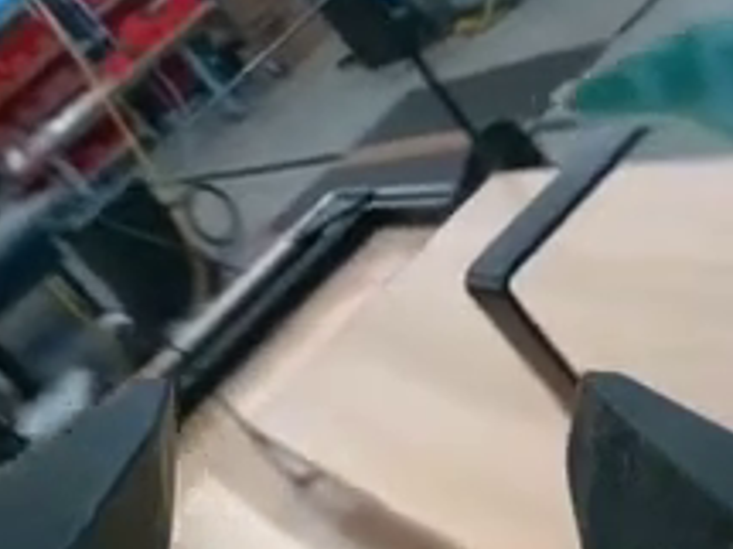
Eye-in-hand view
From the camera, how far is pixel (158, 155)?
3.1 m
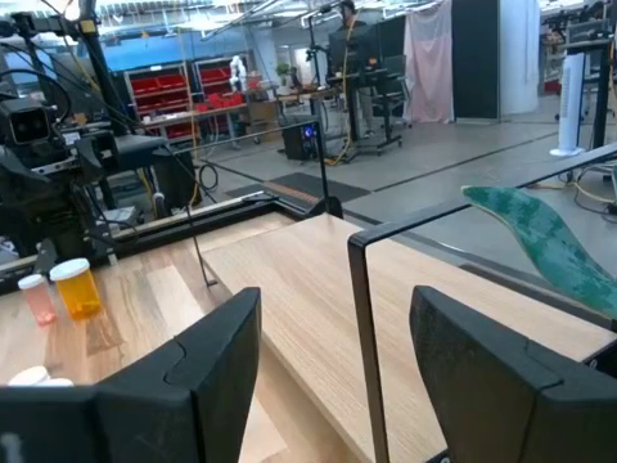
From the camera, how far is pixel (219, 133)?
3.0 m
